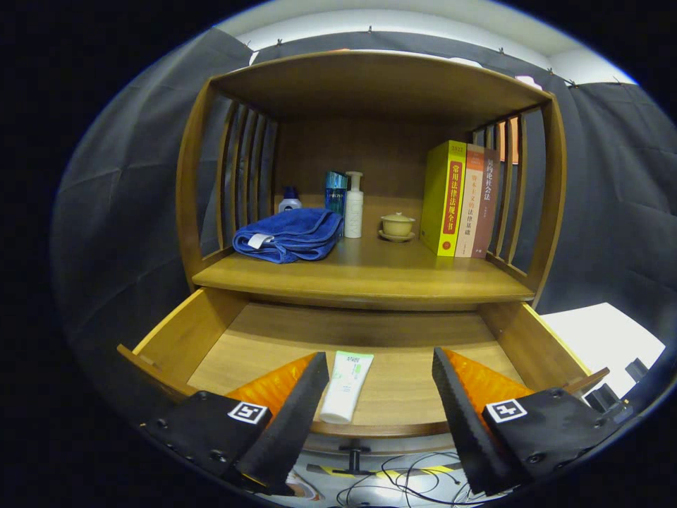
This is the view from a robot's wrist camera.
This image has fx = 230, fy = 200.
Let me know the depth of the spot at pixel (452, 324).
Roughly 37.3 cm.
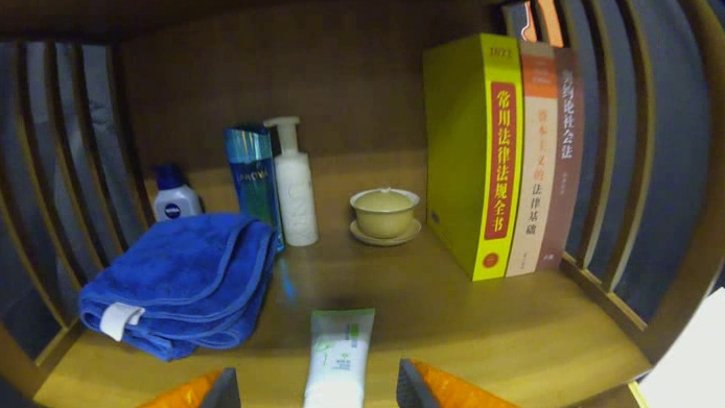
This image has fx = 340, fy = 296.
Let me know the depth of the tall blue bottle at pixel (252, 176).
Roughly 36.7 cm.
